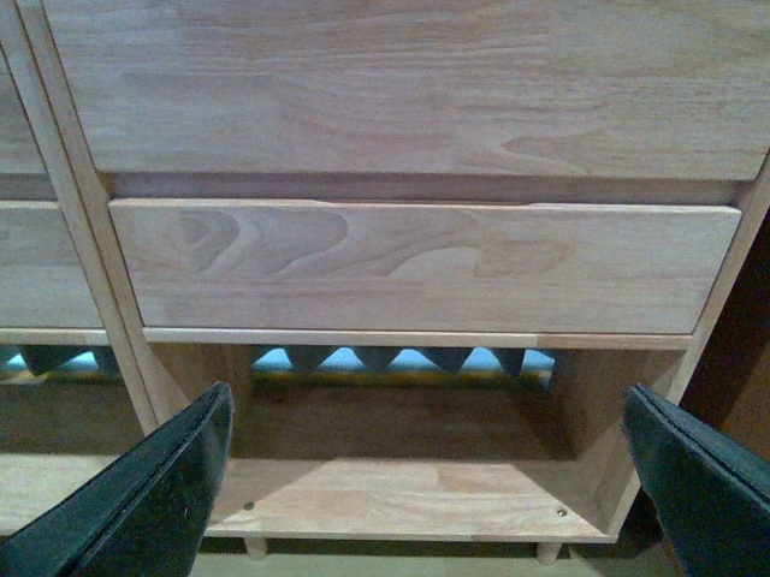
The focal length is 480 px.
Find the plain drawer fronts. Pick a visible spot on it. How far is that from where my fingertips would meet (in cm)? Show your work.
Where the fingertips would meet: at (422, 401), depth ≈ 10.0 cm
Plain drawer fronts: at (409, 266), depth ≈ 44.3 cm
Forward = object depth - fingertip depth = 44.3 - 10.0 = 34.3 cm
Right of the fingertips ≈ 1.5 cm
Down from the fingertips ≈ -4.8 cm
Distance = sqrt(forward^2 + right^2 + down^2) = sqrt(34.3^2 + 1.5^2 + (-4.8)^2) = 34.7 cm
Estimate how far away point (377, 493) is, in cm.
73.9
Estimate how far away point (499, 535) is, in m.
0.681
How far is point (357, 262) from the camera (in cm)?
44.3
